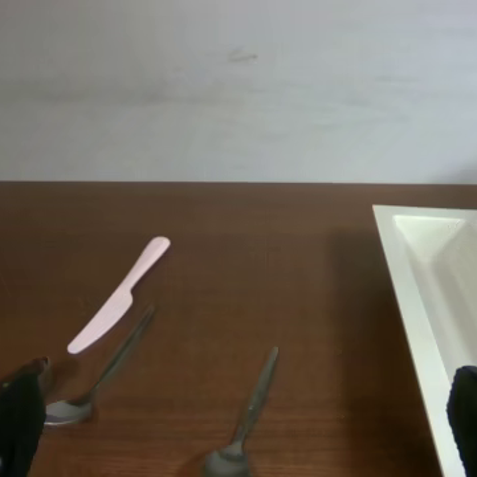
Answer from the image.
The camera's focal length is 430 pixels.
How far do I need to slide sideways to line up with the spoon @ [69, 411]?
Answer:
11.8 cm left to line up with the spoon @ [69, 411].
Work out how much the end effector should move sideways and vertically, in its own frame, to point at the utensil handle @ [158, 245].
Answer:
To line the gripper up with the utensil handle @ [158, 245] in its own frame, it should move 9.7 cm left and 13.5 cm down.
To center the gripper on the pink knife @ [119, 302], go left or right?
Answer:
Left, that's it.
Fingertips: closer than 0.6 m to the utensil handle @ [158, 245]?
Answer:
Yes
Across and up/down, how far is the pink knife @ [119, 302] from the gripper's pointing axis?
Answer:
In the gripper's own frame, pointing the fingers straight at the pink knife @ [119, 302] calls for a shift of 11.5 cm left and 14.6 cm down.
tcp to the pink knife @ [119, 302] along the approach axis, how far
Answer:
24.6 cm more.
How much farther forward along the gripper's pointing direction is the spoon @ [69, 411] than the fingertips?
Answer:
Approximately 13.1 cm.
